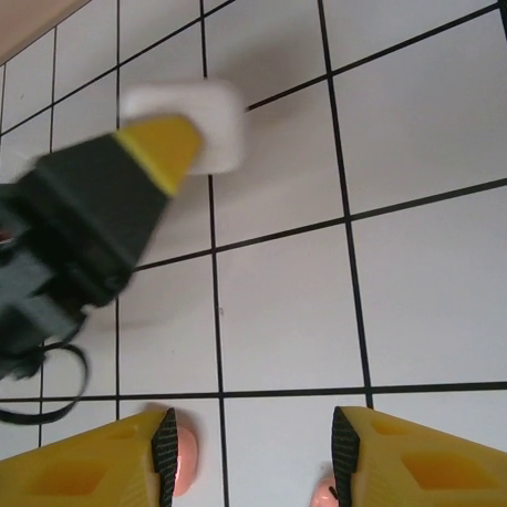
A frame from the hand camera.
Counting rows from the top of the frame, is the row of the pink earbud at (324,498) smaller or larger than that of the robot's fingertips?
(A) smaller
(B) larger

B

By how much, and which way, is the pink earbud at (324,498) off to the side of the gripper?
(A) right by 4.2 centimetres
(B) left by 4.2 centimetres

A

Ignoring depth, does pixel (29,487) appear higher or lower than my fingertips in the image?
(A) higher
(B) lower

B

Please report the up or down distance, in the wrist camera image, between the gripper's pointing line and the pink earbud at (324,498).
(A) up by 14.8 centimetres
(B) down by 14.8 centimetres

B

